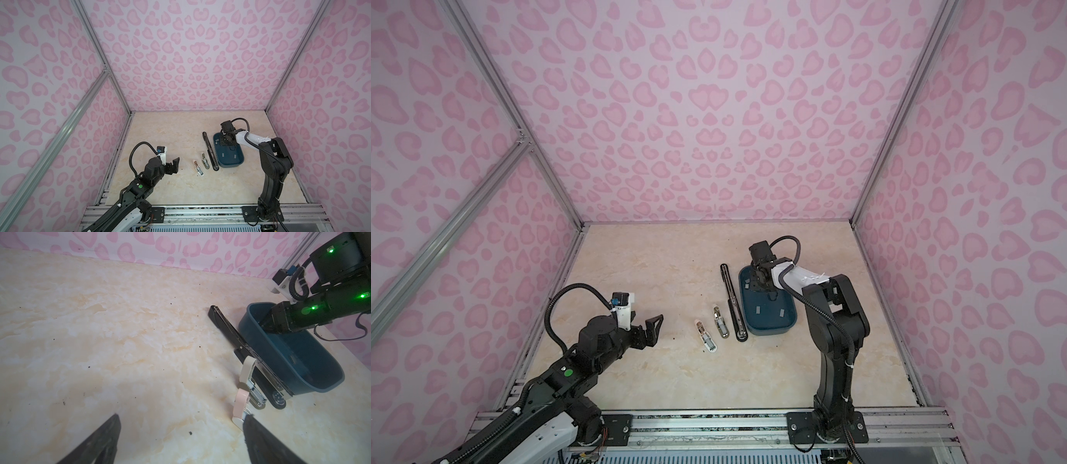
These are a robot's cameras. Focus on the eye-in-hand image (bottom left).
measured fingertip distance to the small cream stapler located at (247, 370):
0.205 metres.
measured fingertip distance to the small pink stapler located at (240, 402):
0.153 metres.
